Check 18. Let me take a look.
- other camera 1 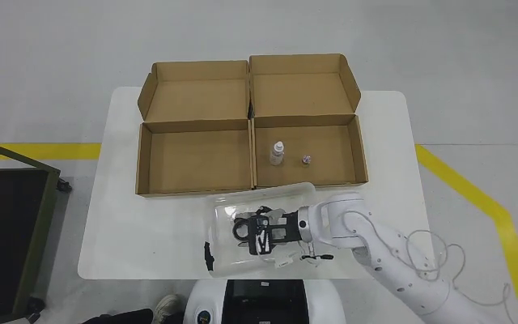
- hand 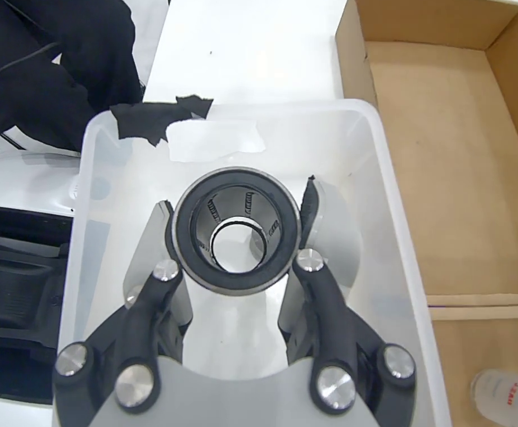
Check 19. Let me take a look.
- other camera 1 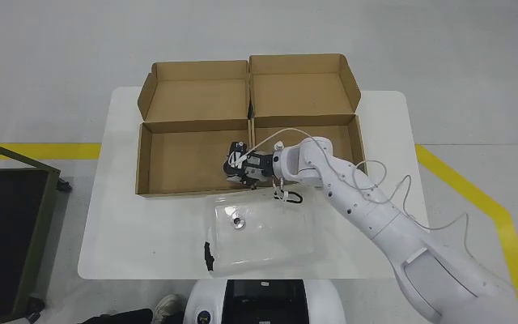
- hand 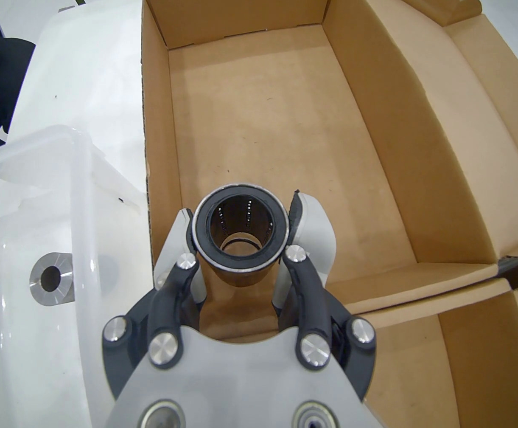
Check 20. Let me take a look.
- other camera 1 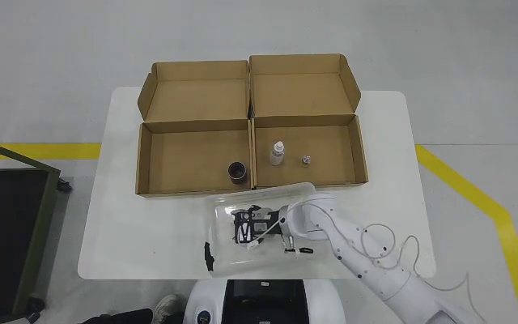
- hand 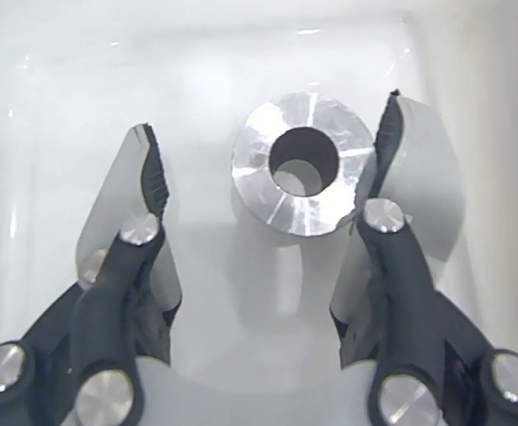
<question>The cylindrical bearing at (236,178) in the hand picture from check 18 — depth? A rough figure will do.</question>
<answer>I'd estimate 11 centimeters.</answer>
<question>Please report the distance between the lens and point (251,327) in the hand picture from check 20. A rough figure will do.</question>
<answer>About 15 centimeters.</answer>
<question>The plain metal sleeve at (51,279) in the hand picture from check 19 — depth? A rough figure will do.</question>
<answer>It's 13 centimeters away.</answer>
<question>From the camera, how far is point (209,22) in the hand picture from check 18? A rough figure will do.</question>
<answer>I'd estimate 33 centimeters.</answer>
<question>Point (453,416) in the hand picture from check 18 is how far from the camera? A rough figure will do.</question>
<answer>Maybe 21 centimeters.</answer>
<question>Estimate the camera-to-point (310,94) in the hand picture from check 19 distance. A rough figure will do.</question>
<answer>It's roughly 22 centimeters from the lens.</answer>
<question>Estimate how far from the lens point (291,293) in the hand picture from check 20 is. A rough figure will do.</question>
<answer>Somewhere near 15 centimeters.</answer>
